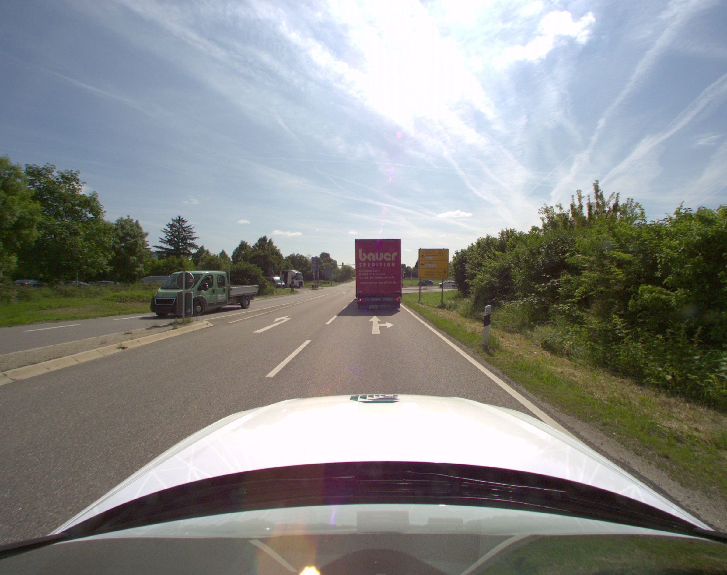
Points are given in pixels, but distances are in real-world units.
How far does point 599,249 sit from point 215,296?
15819 mm

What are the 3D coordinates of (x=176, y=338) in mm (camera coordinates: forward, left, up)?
(8015, 4973, -1334)

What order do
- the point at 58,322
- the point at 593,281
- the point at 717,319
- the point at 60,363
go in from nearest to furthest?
the point at 717,319 → the point at 60,363 → the point at 593,281 → the point at 58,322

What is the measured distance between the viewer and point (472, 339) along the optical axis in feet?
24.4

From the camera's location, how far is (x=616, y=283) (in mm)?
6897

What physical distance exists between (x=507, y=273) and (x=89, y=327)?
17.4m

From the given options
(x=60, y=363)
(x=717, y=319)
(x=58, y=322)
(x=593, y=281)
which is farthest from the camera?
(x=58, y=322)

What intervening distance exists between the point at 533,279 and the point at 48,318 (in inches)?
784

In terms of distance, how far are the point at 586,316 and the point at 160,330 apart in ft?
38.3

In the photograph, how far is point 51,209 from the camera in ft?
71.6

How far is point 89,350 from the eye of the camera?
6.07m

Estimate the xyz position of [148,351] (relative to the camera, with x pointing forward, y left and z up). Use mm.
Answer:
(6552, 4679, -1371)

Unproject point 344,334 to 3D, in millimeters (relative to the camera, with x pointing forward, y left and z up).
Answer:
(8750, 554, -1364)

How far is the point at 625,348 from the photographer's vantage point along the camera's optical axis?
5.98 metres

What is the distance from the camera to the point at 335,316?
1345 centimetres

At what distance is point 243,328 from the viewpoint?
9.78 m

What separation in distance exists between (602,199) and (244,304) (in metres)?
20.7

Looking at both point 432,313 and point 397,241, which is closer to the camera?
point 432,313

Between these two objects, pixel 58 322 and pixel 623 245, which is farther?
pixel 58 322

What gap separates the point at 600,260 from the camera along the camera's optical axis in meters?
7.83

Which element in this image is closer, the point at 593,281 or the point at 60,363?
the point at 60,363

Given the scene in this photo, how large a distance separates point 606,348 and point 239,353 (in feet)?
26.4

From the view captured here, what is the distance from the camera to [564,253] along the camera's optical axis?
10744 millimetres
